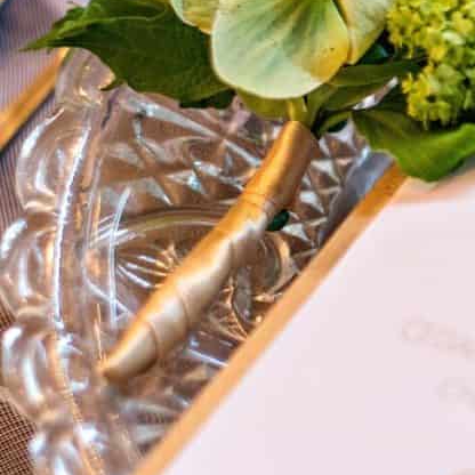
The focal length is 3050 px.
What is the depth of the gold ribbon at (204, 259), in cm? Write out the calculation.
Opposite edges: (311, 133), (116, 381)
Actual size ≈ 5.5 cm
Apparent size = √((311 - 116)² + (381 - 133)²) = 315 px
Distance = focal length · actual size / apparent size = 3050 · 5.5 / 315 = 53.3 cm
